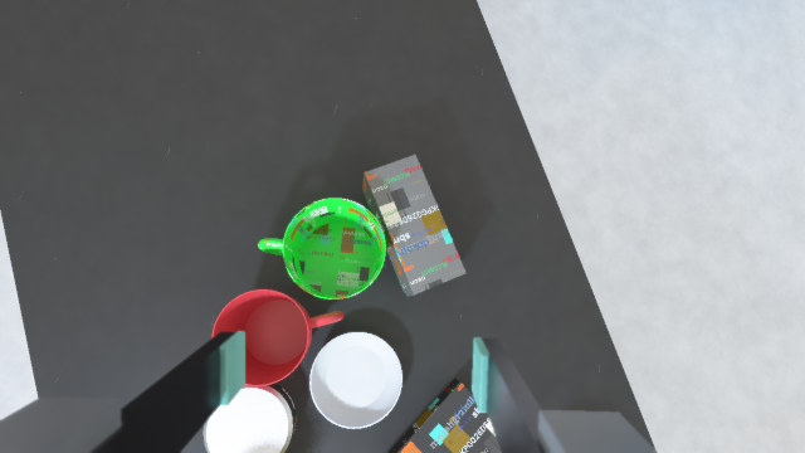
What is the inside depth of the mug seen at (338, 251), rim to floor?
9.0 cm.
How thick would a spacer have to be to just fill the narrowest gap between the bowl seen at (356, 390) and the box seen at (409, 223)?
5.4 cm.
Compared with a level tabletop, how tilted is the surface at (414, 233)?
0°.
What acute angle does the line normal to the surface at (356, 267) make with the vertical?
0°.
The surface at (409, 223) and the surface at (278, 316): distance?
17.7 cm.
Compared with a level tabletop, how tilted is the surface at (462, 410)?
0°.
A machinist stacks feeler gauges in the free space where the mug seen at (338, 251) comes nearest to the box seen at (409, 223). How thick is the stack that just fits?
0.9 cm.
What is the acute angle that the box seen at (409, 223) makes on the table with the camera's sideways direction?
68°.
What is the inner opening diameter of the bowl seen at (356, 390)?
9.4 cm.
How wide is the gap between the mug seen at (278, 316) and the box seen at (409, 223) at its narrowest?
7.1 cm.
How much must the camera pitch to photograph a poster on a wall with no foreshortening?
77°.
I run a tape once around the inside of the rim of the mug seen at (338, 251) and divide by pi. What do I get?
9.4 cm.
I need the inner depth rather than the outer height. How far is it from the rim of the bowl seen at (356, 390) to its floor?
1.9 cm.
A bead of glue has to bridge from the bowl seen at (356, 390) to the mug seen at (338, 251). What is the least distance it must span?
3.8 cm.
